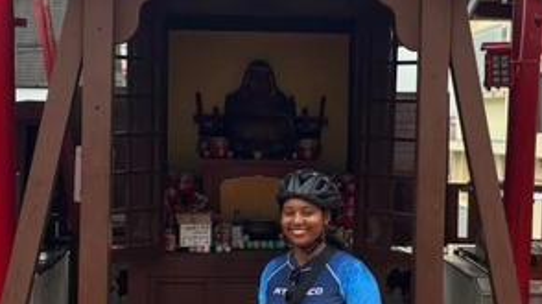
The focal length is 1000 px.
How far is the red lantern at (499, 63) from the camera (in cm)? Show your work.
Endpoints: (497, 42), (499, 89)
Real size ≈ 37.9 cm
Size in pixels = √((499 - 497)² + (89 - 42)²) = 47 px
Depth = focal length · real size / size in pixels = 1000 · 37.9 / 47 = 806.4 cm
